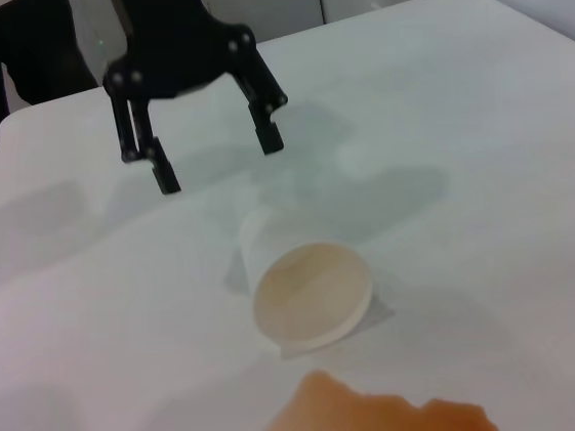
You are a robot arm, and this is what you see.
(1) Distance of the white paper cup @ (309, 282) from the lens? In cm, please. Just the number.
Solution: 42.3
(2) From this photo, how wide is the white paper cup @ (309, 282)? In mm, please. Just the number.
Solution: 83
